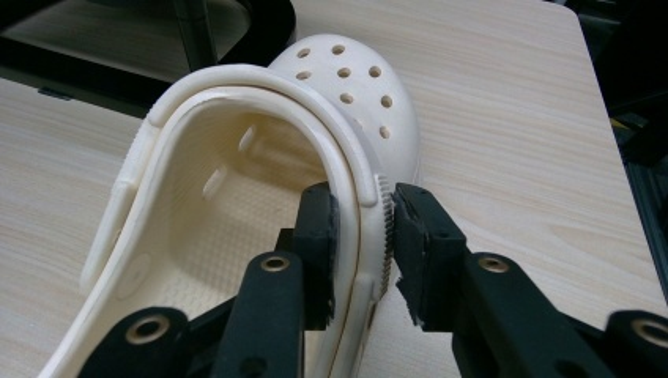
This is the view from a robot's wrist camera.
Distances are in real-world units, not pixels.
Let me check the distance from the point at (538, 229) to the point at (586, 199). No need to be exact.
2 in
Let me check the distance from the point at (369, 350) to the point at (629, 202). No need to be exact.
8 in
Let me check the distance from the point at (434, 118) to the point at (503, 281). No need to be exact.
8 in
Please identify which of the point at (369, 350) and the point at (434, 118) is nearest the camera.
the point at (369, 350)
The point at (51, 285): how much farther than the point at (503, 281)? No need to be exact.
4 in
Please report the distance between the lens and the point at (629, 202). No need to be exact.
9 in
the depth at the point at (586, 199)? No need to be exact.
9 in
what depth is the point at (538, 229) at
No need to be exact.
8 in
